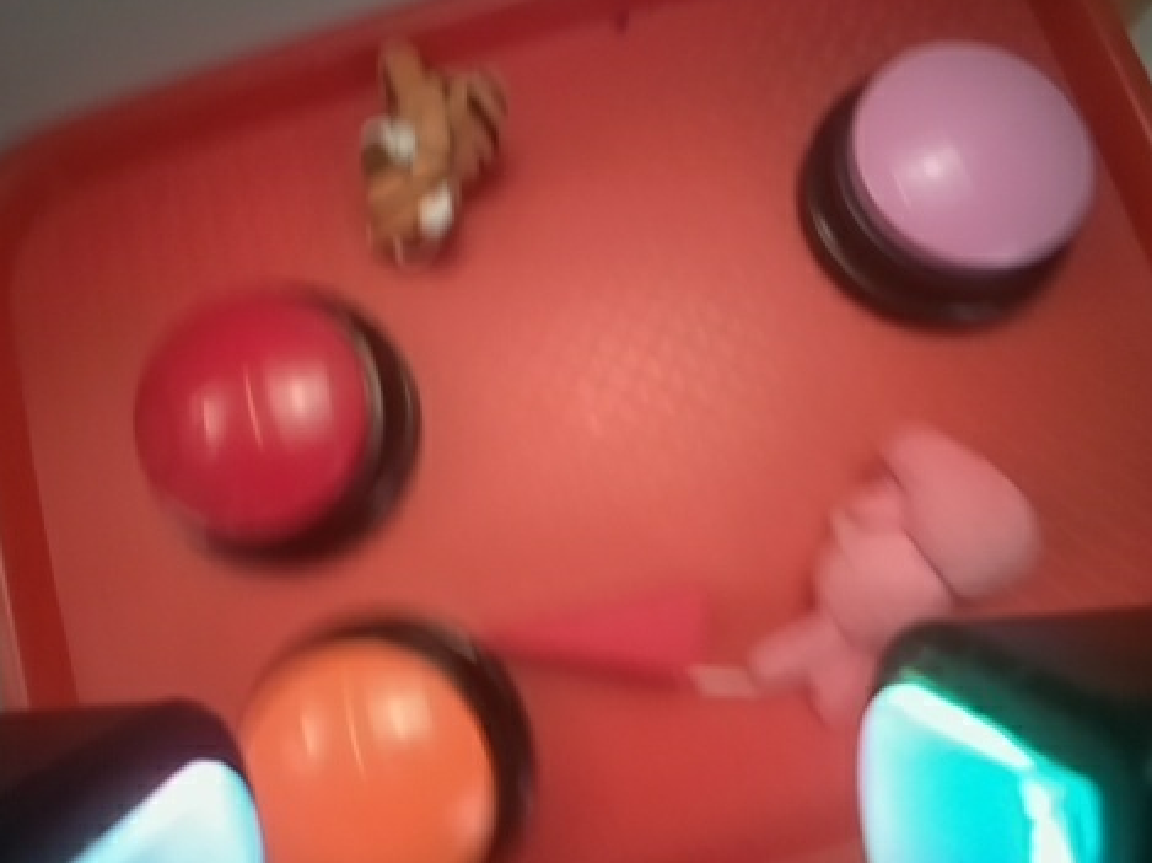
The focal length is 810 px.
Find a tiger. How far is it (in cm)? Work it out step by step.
Location: (423, 151)
Edge pixels: (404, 261), (445, 73)
Apparent span = √((445 − 404)² + (261 − 73)²) = 192 px
Actual span ≈ 5.8 cm
Depth = focal length × actual span / apparent span = 810 × 5.8 / 192 = 24.5 cm
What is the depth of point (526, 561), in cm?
24.7
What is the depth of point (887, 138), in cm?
22.9
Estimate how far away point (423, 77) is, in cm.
25.0
